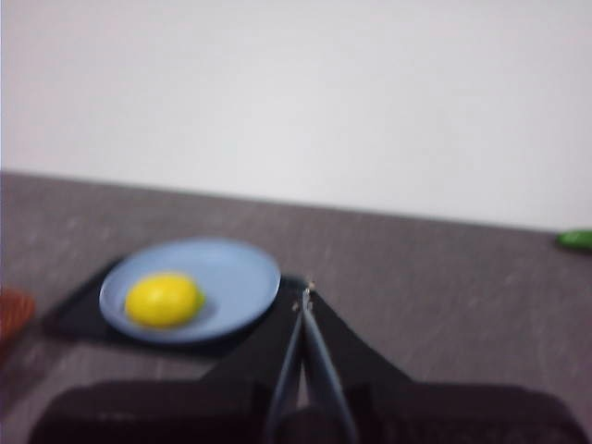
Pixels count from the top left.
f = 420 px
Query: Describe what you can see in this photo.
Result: A light blue plate holding a rounded yellow item sits on something flat and black on a dark grey surface. Part of a reddish-brown object shows at the left edge and a green object at the right edge, with a plain white wall behind. Dark gripper fingers reach in from the bottom of the picture.
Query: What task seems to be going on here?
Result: The gripper seems to be picking up or placing food-like items around a plate, though it isn't clear which.
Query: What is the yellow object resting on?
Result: The yellow object is resting on a light blue plate.
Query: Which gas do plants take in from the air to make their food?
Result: Carbon dioxide
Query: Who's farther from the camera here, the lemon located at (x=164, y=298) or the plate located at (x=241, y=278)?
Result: The plate
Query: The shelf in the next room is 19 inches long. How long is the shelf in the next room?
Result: The shelf in the next room is 19 inches long.
